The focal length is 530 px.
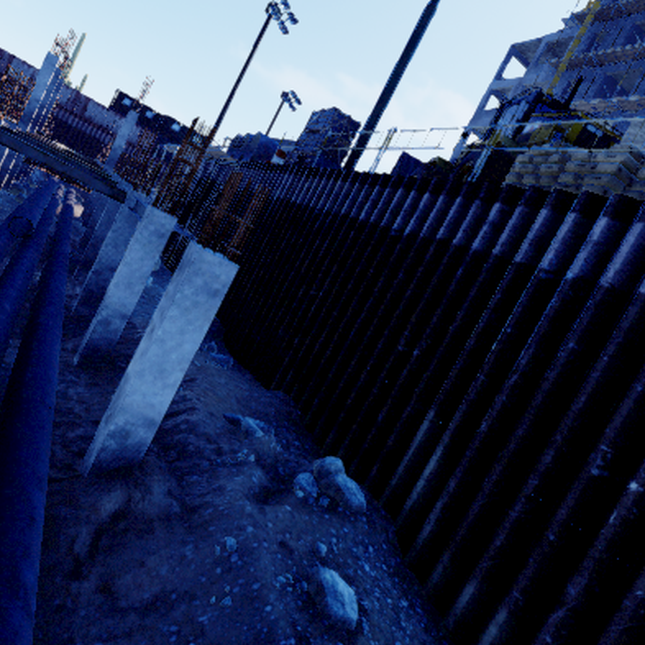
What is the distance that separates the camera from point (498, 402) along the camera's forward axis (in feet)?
25.3

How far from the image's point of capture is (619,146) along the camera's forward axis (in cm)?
900

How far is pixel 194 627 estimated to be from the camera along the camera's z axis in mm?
5553

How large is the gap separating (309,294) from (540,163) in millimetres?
5861

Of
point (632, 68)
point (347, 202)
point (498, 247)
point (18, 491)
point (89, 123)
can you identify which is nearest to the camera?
point (18, 491)

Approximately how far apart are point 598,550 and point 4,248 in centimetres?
1425

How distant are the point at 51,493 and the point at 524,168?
994cm

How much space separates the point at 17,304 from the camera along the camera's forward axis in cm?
985

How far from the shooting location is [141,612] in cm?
565

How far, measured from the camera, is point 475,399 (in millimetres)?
8103

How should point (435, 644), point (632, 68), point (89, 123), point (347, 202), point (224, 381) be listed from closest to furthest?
point (435, 644) < point (224, 381) < point (347, 202) < point (632, 68) < point (89, 123)

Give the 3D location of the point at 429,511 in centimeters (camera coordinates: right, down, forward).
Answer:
(154, 279, 816)

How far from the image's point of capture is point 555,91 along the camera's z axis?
143 feet

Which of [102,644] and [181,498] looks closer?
[102,644]

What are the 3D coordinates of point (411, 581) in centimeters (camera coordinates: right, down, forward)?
(118, 357, 762)

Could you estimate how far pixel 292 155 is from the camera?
20420mm

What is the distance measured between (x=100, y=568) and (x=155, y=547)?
0.64 m

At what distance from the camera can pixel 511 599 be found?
6593 mm

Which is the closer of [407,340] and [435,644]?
[435,644]

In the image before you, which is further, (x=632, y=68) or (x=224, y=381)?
(x=632, y=68)

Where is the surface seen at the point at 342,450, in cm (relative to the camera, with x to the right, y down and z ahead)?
(32, 237, 1003)

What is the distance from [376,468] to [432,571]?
6.24 ft

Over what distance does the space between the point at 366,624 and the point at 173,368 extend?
3878 mm
